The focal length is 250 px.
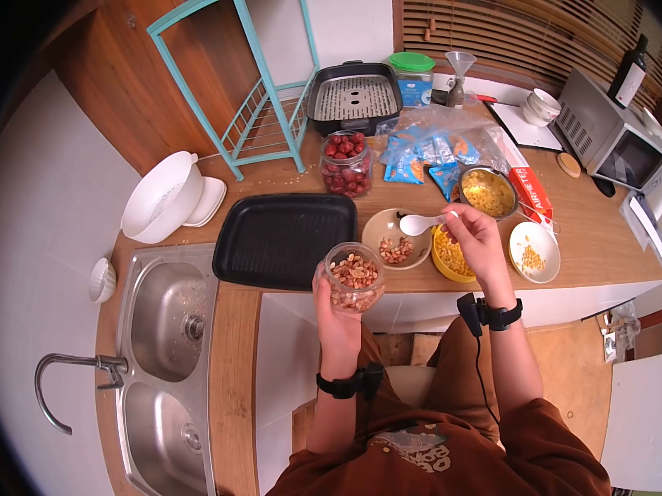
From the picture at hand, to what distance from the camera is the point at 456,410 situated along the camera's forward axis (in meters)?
0.470

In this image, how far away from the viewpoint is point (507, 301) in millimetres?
283

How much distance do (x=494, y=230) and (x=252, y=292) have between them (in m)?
0.473

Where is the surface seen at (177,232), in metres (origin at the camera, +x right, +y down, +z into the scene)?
(-0.453, -0.052, 0.650)

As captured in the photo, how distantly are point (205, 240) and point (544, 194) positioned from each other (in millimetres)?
870

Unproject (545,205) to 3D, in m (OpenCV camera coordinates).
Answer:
(0.505, -0.117, 0.442)

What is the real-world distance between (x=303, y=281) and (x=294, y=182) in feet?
0.889

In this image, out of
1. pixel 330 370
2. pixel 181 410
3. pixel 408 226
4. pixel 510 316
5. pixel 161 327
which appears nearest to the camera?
pixel 510 316

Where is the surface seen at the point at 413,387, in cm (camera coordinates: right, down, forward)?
(23.3, 40.5, 63.1)

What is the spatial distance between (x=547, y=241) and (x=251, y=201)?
73.2 cm

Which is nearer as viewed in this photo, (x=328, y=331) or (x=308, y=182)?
(x=328, y=331)

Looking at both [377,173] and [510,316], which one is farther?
[377,173]

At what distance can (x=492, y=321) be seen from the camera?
30.2 centimetres

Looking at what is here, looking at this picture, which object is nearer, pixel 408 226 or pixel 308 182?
pixel 408 226

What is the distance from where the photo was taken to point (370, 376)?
0.366 m

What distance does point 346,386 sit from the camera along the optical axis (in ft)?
1.178

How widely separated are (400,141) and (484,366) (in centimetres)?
55.4

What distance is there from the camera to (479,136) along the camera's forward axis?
0.526 meters

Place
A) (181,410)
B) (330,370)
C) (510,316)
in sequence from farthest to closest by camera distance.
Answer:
(181,410), (330,370), (510,316)

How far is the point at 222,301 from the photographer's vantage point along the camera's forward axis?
20.90 inches

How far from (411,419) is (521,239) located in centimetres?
48.3

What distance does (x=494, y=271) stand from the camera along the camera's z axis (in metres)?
0.289

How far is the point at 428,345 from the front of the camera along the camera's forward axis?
1.072 metres
